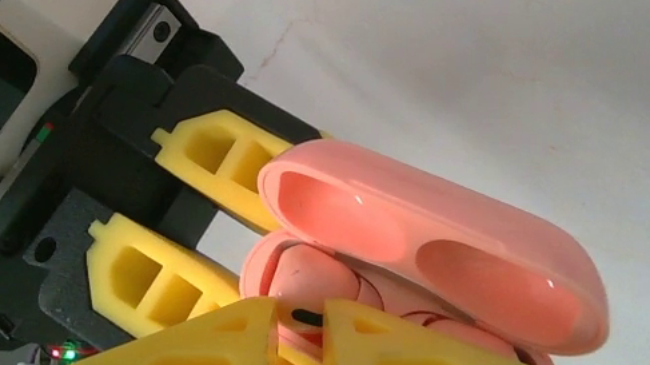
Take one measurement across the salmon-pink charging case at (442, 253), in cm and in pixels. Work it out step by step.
True size: about 5.5 cm
Edge pixels: (273, 214), (603, 291)
Size in pixels = sqrt((603 - 273)^2 + (291 - 214)^2) = 339 px
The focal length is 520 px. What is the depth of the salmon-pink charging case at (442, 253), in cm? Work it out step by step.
Distance from the camera = focal length * true size / size in pixels = 520 * 5.5 / 339 = 8.4 cm
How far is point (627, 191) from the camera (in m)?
0.251
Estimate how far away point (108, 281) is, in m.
0.112
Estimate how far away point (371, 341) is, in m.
0.072
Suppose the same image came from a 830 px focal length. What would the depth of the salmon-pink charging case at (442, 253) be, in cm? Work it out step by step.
Distance from the camera = focal length * true size / size in pixels = 830 * 5.5 / 339 = 13.5 cm
